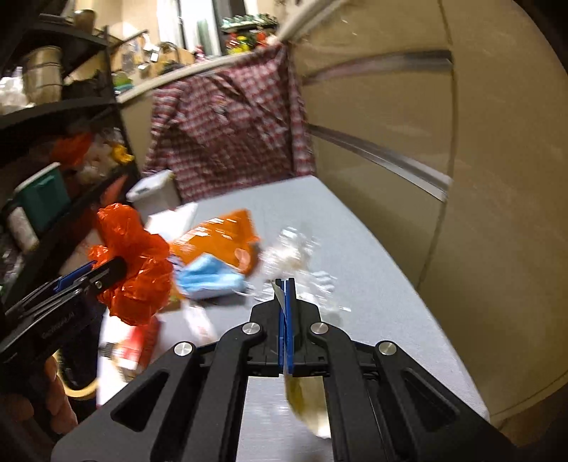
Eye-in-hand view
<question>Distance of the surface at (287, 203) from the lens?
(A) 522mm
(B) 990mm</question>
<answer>A</answer>
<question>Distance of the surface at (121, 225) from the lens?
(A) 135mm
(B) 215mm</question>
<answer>A</answer>
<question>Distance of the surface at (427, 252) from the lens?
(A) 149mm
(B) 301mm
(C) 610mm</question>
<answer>B</answer>
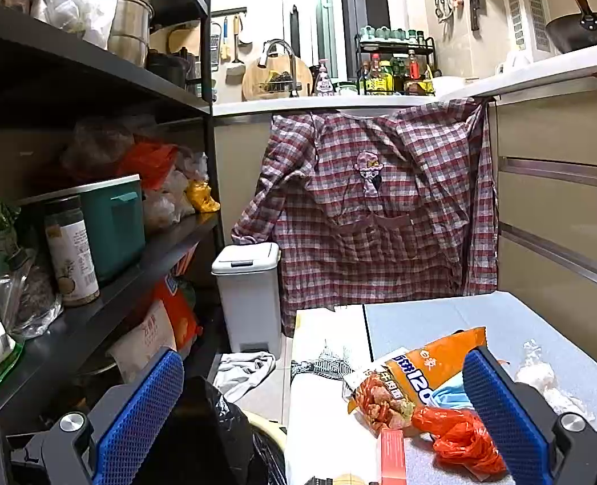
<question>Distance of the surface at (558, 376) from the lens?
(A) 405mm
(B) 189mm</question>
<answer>A</answer>
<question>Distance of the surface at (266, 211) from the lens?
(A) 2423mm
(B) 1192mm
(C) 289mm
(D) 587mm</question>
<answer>B</answer>
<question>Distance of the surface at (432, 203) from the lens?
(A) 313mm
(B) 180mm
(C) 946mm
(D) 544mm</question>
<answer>C</answer>
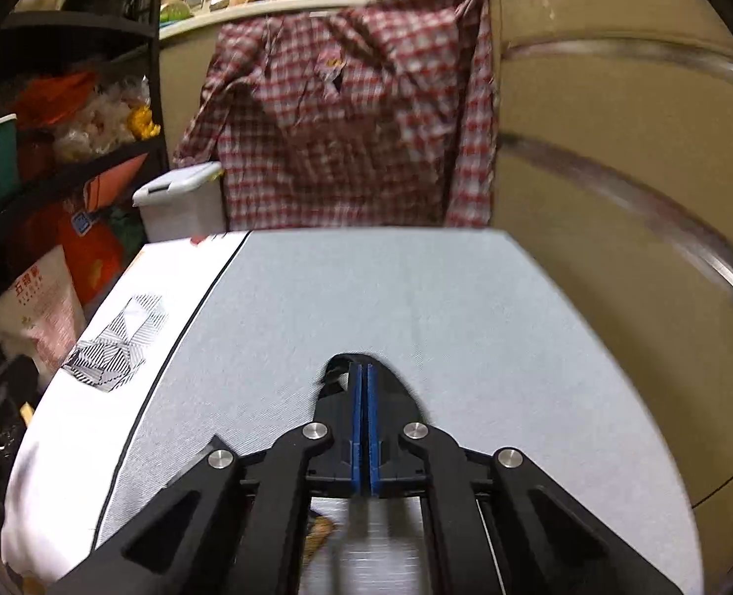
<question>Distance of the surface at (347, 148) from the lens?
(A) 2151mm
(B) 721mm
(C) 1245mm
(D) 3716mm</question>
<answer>B</answer>
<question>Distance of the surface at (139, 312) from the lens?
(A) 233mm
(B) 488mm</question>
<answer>A</answer>
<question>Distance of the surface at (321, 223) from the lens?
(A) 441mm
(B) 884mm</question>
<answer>B</answer>
